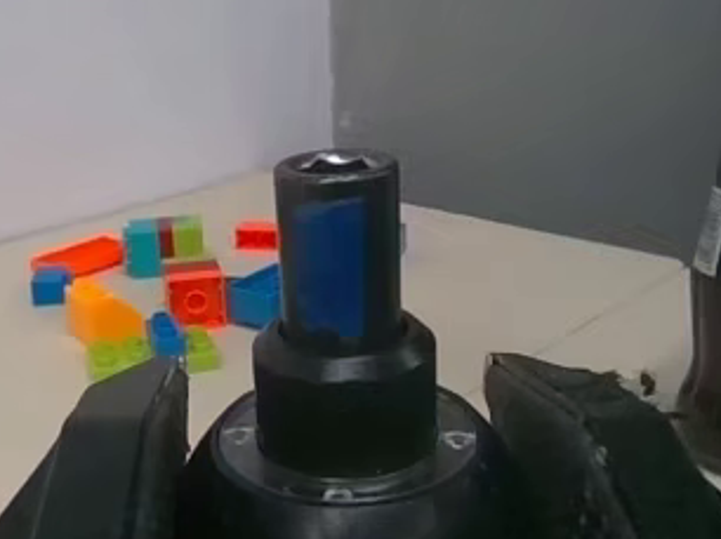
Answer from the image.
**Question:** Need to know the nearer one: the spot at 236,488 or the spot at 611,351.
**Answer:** The spot at 236,488

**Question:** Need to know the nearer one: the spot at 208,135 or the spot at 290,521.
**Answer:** The spot at 290,521

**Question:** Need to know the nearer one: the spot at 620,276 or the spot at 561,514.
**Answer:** The spot at 561,514

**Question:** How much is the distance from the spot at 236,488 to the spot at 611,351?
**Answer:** 41.8 centimeters

